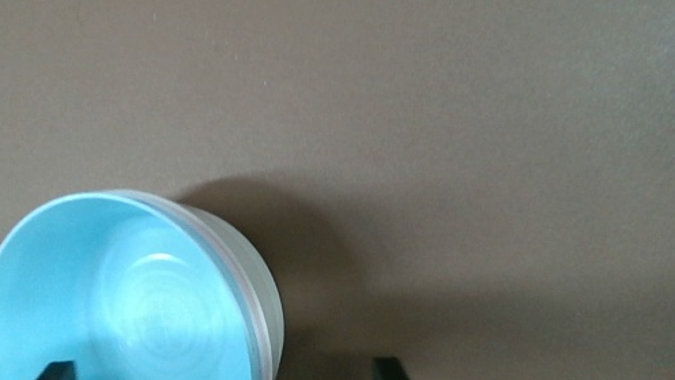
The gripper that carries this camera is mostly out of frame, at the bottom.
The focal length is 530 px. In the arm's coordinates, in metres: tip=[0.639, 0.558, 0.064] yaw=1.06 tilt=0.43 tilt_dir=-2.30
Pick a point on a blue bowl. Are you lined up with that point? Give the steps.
Blue bowl: at (128, 285)
Going straight down, the gripper lands at: (275, 332)
Gap right in the picture ≈ -0.066 m
Gap up in the picture ≈ 0.013 m
Picture right, in the arm's axes = (cos(yaw), sin(yaw)) = (cos(1.06), sin(1.06)) = (0.489, 0.872)
Picture up, in the arm's axes = (-sin(yaw), cos(yaw)) = (-0.872, 0.489)
Move = gap right × picture right + gap up × picture up = -0.066 × (0.489, 0.872) + 0.013 × (-0.872, 0.489) = (-0.044, -0.051) m
New position = tip + move = (0.639, 0.558) + (-0.044, -0.051) = (0.595, 0.507) m
Distance to move = √((-0.044)² + (-0.051)²) = 0.067 m
Lined up (within 0.02 m)? 0.067 ≥ 0.02, so no
